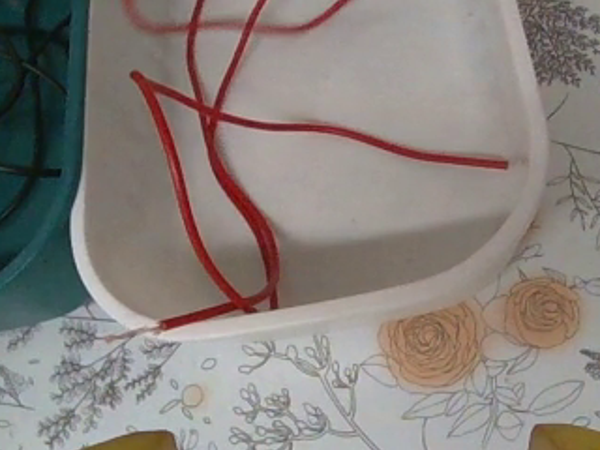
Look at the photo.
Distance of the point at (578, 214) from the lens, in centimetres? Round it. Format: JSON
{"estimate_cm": 27}
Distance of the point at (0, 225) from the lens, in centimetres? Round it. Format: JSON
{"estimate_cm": 35}
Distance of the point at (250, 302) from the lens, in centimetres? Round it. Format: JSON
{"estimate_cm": 28}
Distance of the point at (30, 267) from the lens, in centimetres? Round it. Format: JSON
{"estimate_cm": 26}
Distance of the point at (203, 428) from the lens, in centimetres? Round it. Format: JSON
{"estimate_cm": 29}
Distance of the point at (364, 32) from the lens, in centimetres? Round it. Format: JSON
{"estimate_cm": 32}
